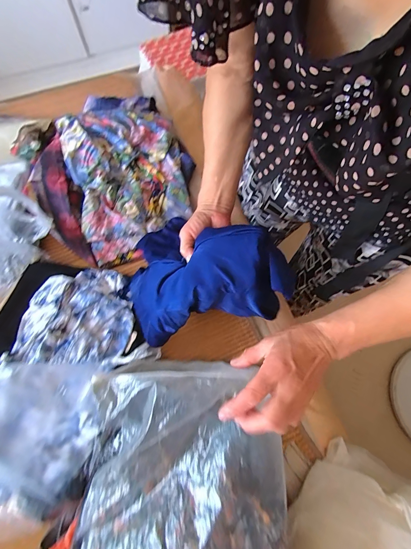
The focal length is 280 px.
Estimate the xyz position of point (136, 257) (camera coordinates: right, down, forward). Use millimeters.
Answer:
(-143, -35, 570)

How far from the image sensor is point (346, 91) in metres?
0.17

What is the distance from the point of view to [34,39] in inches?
44.69

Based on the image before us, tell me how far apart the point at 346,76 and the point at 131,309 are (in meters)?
0.47

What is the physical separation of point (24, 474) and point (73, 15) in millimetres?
1568

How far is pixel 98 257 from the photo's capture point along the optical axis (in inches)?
21.90

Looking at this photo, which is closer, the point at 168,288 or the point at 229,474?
the point at 229,474

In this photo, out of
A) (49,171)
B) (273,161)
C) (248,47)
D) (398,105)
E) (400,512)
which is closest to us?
(398,105)

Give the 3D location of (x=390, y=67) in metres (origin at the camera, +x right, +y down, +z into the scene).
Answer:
(0.110, -0.123, 0.164)

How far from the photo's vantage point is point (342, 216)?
1.095ft

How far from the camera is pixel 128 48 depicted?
1364mm

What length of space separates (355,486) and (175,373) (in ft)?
1.23

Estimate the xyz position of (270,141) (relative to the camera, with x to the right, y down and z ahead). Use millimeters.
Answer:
(61, -124, 259)

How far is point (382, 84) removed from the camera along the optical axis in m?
0.17

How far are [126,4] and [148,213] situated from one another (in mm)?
1336

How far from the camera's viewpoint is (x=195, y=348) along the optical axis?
1.724ft

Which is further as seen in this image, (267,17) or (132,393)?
(132,393)

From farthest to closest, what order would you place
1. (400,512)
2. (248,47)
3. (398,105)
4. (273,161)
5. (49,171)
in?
1. (49,171)
2. (400,512)
3. (248,47)
4. (273,161)
5. (398,105)

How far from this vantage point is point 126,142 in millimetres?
587

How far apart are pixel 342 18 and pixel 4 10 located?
1442 millimetres

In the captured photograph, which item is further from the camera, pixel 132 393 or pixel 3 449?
pixel 3 449

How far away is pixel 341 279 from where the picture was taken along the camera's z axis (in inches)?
18.70

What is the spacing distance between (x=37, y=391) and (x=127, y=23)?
1619 mm
